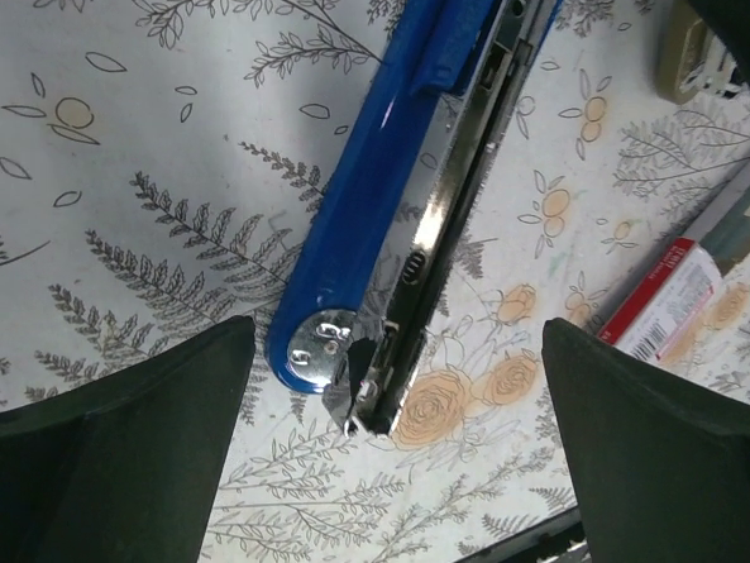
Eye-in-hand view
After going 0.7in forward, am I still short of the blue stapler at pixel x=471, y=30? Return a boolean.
True
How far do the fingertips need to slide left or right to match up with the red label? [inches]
4.4in to the right.
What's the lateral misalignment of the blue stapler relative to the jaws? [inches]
0.8in to the right.
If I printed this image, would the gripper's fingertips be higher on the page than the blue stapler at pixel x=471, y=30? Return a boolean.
False.
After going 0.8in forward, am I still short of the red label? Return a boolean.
True
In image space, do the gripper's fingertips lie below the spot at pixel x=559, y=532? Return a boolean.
False.
